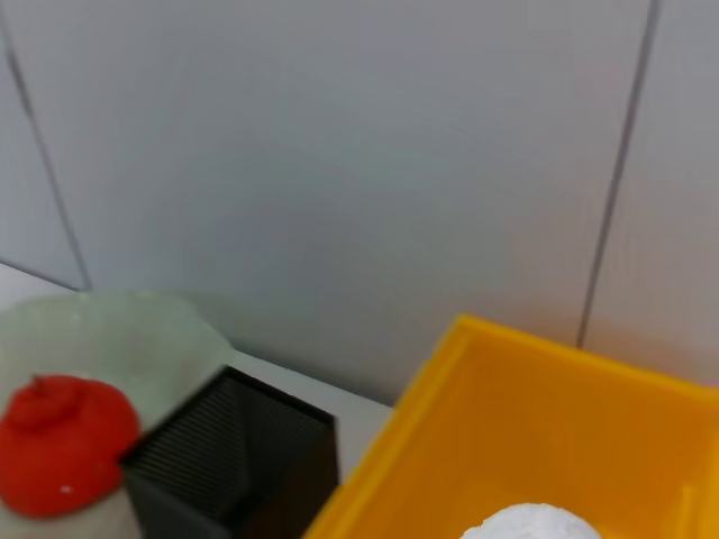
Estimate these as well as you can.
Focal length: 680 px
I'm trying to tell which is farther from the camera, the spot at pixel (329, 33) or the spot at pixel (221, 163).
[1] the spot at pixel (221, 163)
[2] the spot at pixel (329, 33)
1
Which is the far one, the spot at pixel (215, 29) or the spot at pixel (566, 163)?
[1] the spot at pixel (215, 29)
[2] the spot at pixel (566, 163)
1
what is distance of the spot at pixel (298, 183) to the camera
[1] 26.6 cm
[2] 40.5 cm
2
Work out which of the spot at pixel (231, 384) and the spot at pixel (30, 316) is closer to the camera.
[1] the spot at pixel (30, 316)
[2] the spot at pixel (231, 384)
2
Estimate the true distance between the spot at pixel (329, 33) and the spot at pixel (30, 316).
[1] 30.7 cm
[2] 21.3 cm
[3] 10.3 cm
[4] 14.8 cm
1
